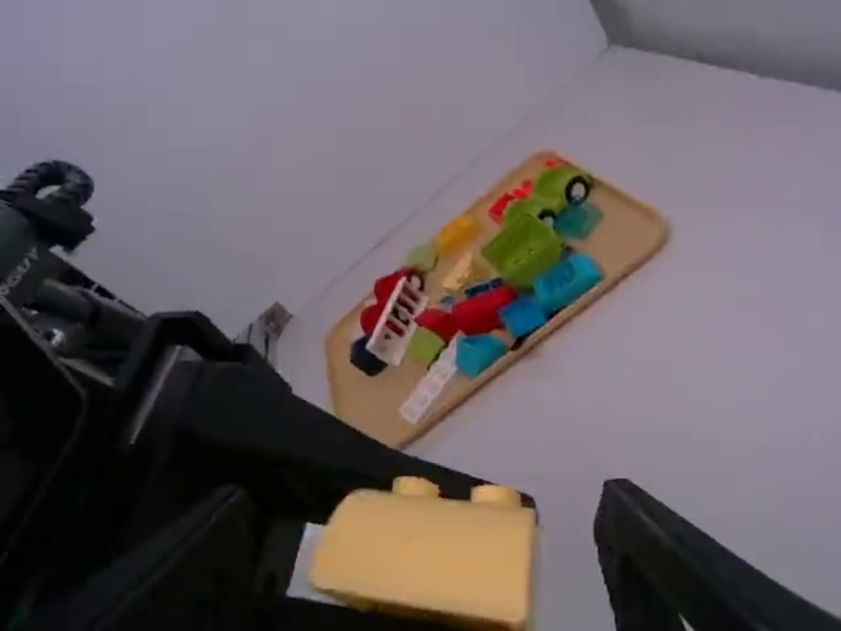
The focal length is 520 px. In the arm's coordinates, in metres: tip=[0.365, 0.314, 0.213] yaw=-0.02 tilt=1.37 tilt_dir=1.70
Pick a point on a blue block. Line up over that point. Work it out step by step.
Blue block: pixel (568, 281)
Where the gripper would land: (425, 510)
Error right in the picture ≈ -0.005 m (measured in the arm's xy plane; from this camera angle, the point appears right of the landing spot)
Error up in the picture ≈ 0.315 m
Picture right, in the arm's axes = (cos(yaw), sin(yaw)) = (cos(-0.02), sin(-0.02)) = (1.000, -0.020)
Picture up, in the arm's axes = (-sin(yaw), cos(yaw)) = (0.020, 1.000)
Move = error right × picture right + error up × picture up = -0.005 × (1.000, -0.020) + 0.315 × (0.020, 1.000) = (0.001, 0.315) m
Target = tip + move = (0.365, 0.314) + (0.001, 0.315) = (0.366, 0.629) m
Length of the move = √(0.001² + 0.315²) = 0.315 m
Lined up before moving (within 0.02 m)? 0.315 ≥ 0.02, so no
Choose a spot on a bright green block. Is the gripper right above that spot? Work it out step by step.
Bright green block: pixel (425, 347)
Where the gripper would land: (425, 510)
Error right in the picture ≈ -0.161 m
Error up in the picture ≈ 0.332 m
Picture right, in the arm's axes = (cos(yaw), sin(yaw)) = (cos(-0.02), sin(-0.02)) = (1.000, -0.020)
Picture up, in the arm's axes = (-sin(yaw), cos(yaw)) = (0.020, 1.000)
Move = error right × picture right + error up × picture up = -0.161 × (1.000, -0.020) + 0.332 × (0.020, 1.000) = (-0.154, 0.335) m
Target = tip + move = (0.365, 0.314) + (-0.154, 0.335) = (0.211, 0.649) m
Length of the move = √((-0.154)² + 0.335²) = 0.369 m
Lined up (within 0.02 m)? 0.369 ≥ 0.02, so no
